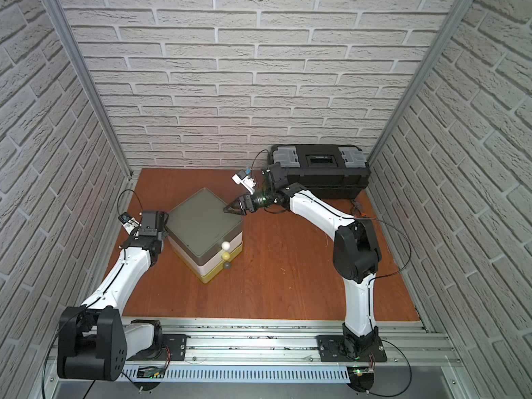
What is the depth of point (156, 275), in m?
0.91
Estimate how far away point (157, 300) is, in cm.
85.5
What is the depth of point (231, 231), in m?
0.77
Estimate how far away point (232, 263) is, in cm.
92.9
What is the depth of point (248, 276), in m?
0.90
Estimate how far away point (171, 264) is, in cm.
93.1
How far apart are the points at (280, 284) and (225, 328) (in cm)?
24.1
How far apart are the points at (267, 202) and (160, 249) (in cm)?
35.6
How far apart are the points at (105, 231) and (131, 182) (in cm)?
27.3
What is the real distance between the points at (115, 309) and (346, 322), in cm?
58.6
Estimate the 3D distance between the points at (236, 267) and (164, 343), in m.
0.33
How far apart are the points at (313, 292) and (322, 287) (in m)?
0.04
